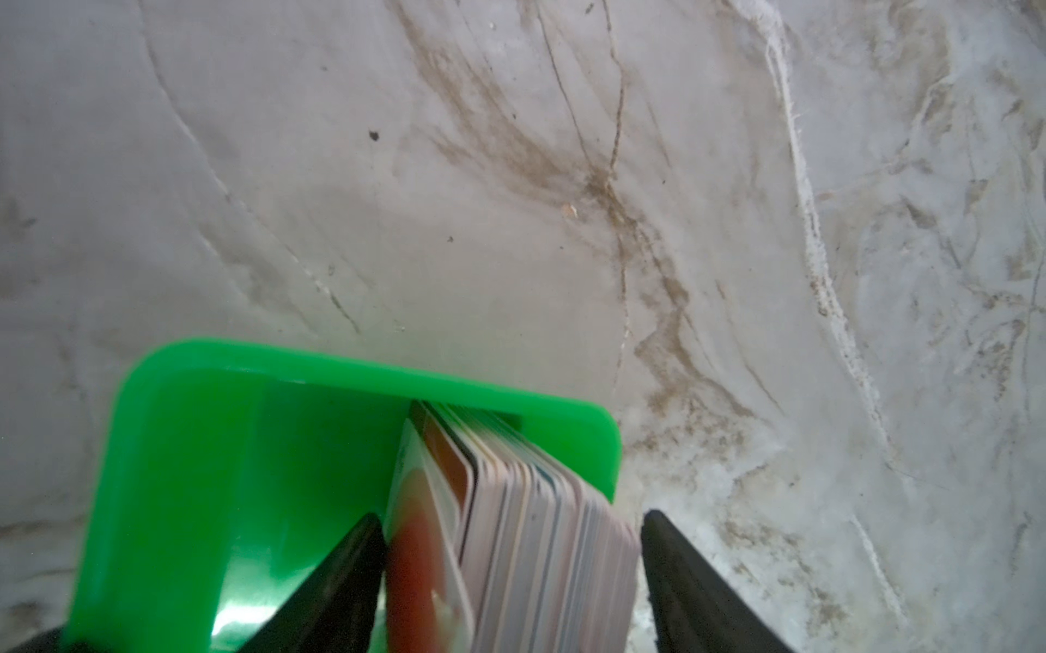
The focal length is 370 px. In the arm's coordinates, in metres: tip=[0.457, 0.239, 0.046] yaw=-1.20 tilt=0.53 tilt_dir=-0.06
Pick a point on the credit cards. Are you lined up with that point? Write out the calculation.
Credit cards: at (543, 537)
Going straight down, the gripper lands at: (511, 532)
Gap right in the picture ≈ -0.002 m
Gap up in the picture ≈ 0.015 m
Picture right, in the arm's axes = (cos(yaw), sin(yaw)) = (cos(-1.20), sin(-1.20)) = (0.362, -0.932)
Picture up, in the arm's axes = (-sin(yaw), cos(yaw)) = (0.932, 0.362)
Move = gap right · picture right + gap up · picture up = -0.002 · (0.362, -0.932) + 0.015 · (0.932, 0.362) = (0.013, 0.007) m
New position = tip + move = (0.457, 0.239) + (0.013, 0.007) = (0.470, 0.246) m
Distance to move = √(0.013² + 0.007²) = 0.015 m
Lined up (within 0.02 m)? 0.015 < 0.02, so yes
